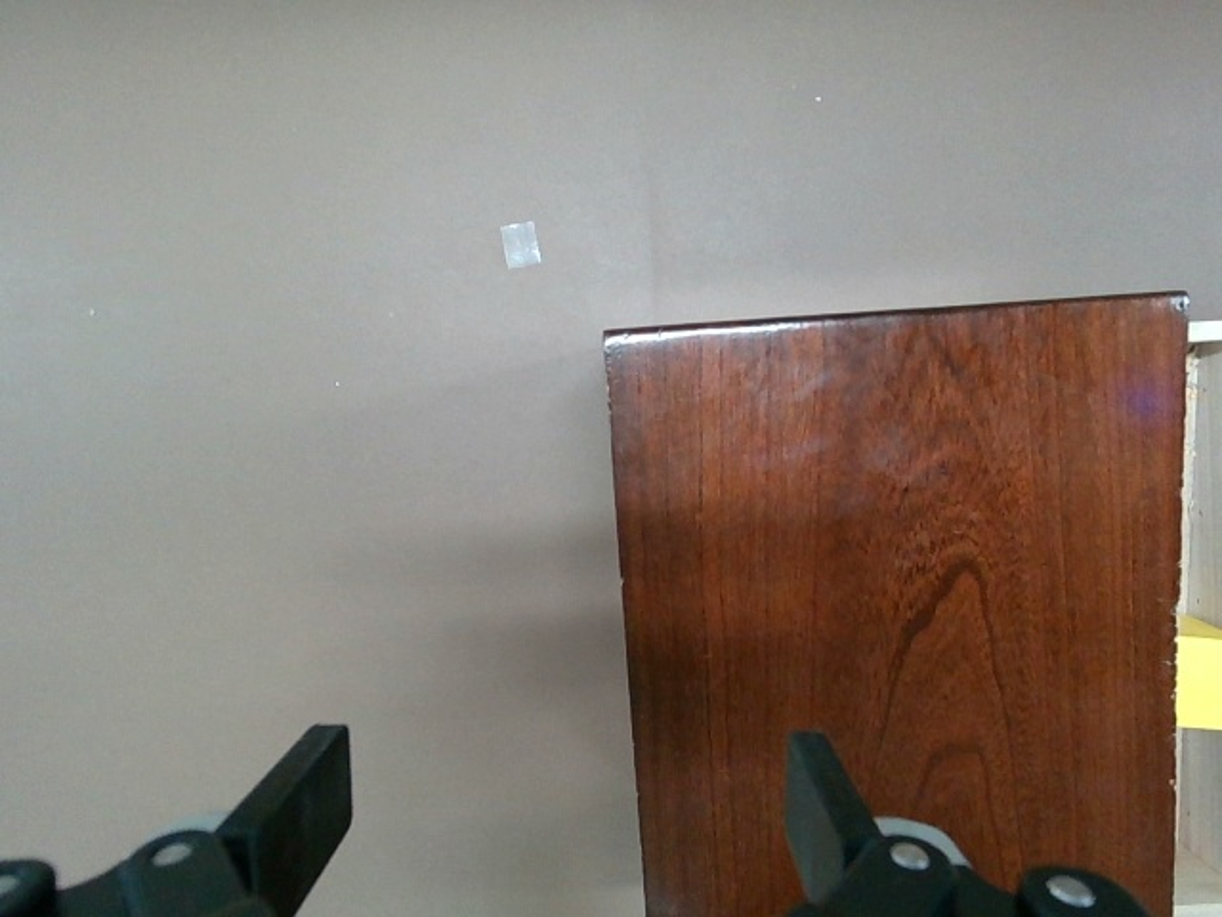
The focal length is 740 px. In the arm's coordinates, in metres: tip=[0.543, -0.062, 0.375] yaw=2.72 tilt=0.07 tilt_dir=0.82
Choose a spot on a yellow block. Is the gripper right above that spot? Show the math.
Yellow block: at (1194, 669)
Spot straight below the gripper: (614, 473)
Offset right in the picture ≈ 0.299 m
Offset up in the picture ≈ -0.078 m
Picture right, in the arm's axes = (cos(yaw), sin(yaw)) = (cos(2.72), sin(2.72)) = (-0.912, 0.409)
Picture up, in the arm's axes = (-sin(yaw), cos(yaw)) = (-0.409, -0.912)
Move = offset right × picture right + offset up × picture up = 0.299 × (-0.912, 0.409) + (-0.078) × (-0.409, -0.912) = (-0.241, 0.193) m
Target = tip + move = (0.543, -0.062) + (-0.241, 0.193) = (0.302, 0.131) m
Length of the move = √((-0.241)² + 0.193²) = 0.309 m
Lined up (within 0.02 m)? 0.309 ≥ 0.02, so no
